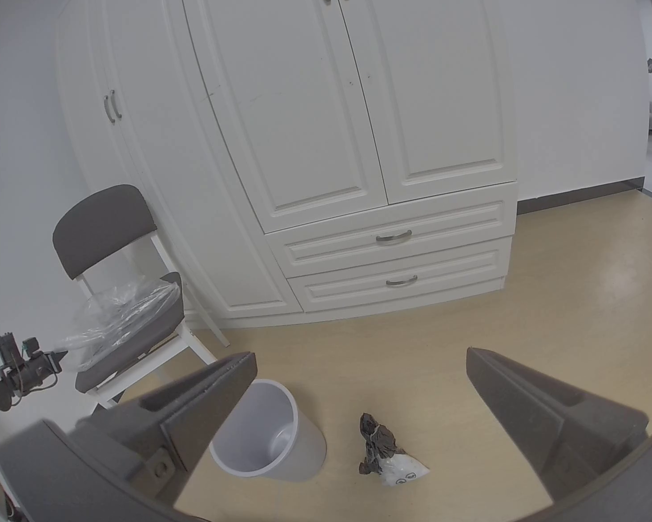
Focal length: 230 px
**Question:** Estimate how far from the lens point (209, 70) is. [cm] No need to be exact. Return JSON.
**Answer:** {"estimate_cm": 47}

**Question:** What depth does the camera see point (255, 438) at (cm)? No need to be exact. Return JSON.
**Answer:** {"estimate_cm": 55}

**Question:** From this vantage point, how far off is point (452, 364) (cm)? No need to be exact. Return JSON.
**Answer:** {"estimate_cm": 62}

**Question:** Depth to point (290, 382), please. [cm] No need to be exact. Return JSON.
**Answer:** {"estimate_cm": 77}

